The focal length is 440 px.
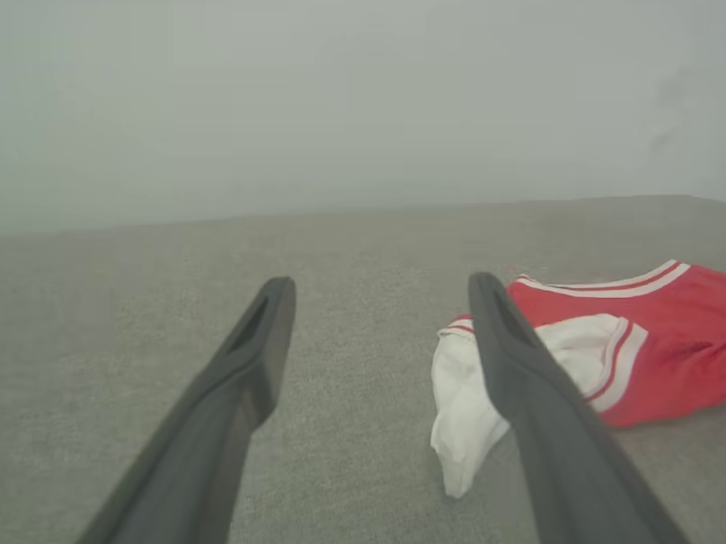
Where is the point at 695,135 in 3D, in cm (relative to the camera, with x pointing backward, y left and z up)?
(-74.3, -61.4, 25.3)

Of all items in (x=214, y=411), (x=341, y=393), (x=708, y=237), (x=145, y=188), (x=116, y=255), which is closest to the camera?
(x=214, y=411)

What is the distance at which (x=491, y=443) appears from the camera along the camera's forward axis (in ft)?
0.67

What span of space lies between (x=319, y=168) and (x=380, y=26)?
194mm

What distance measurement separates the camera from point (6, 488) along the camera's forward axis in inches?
7.76

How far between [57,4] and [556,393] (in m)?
0.58

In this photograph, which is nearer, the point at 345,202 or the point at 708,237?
the point at 708,237

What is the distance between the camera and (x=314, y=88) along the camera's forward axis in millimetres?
545

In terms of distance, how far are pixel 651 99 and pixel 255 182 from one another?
25.55 inches

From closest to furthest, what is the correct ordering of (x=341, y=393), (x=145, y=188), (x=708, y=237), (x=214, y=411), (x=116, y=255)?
(x=214, y=411) → (x=341, y=393) → (x=116, y=255) → (x=708, y=237) → (x=145, y=188)

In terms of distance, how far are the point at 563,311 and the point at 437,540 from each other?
176 mm

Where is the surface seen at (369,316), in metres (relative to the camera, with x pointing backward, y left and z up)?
(-0.298, -0.005, -0.030)

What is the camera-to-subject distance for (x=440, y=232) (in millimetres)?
408

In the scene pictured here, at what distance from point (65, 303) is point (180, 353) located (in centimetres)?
9.9

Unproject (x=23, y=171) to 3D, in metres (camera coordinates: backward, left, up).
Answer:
(-0.525, 0.391, 0.117)

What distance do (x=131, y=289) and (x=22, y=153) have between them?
338mm

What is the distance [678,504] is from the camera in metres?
0.20

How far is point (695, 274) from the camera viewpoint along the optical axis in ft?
1.09

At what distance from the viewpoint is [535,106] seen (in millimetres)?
631

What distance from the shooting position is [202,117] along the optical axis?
0.54 meters

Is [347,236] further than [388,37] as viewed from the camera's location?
No

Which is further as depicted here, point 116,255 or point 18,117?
point 18,117

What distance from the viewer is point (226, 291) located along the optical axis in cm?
31.5
